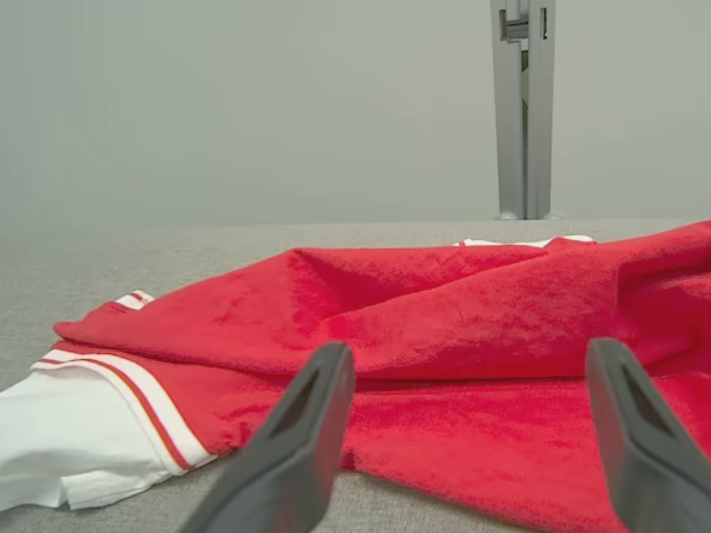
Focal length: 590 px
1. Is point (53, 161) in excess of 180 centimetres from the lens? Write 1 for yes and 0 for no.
0
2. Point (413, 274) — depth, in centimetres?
30.3 centimetres
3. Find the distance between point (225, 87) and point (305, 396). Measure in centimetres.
84.8 centimetres
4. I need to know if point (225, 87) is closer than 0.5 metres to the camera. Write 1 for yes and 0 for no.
0
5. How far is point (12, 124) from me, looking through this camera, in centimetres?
101.9 centimetres
